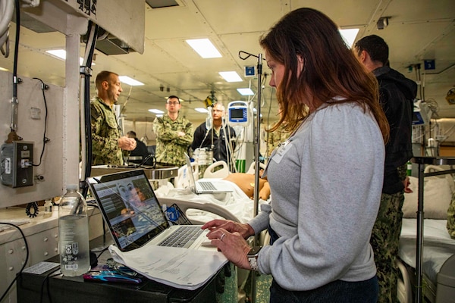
The plastic water bottle sits one hundred eight centimetres from the camera.
In real life, the white paper on cart is about twenty-seven centimetres long.
The true width of the plastic water bottle is eight centimetres.
The estimated depth of the white paper on cart from the camera is one hundred five centimetres.
Lengthwise, the plastic water bottle comes in at around twenty-four centimetres.
